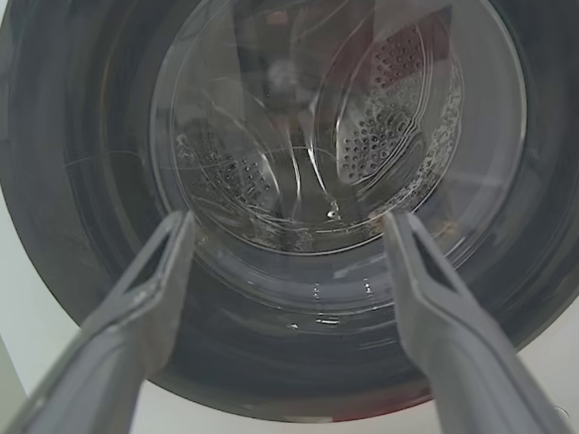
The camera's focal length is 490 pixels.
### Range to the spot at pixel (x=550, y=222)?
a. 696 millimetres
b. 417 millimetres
b

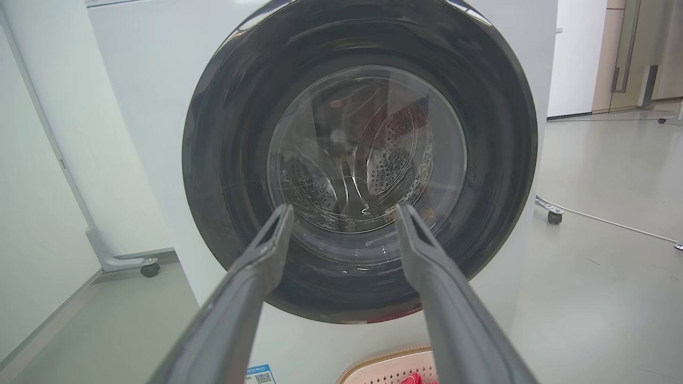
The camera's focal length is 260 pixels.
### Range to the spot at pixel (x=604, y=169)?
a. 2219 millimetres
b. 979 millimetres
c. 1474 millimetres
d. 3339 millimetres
c

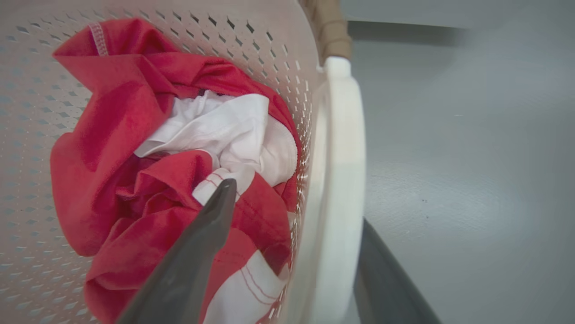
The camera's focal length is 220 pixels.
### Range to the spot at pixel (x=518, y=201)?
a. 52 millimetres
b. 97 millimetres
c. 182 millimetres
c

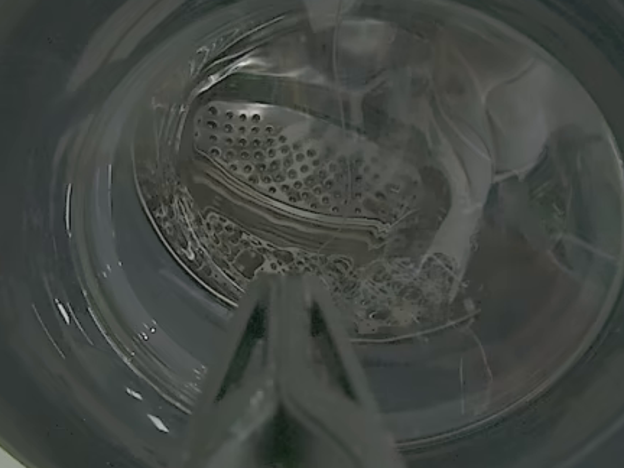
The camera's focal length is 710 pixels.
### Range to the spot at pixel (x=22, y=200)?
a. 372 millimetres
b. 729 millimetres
a

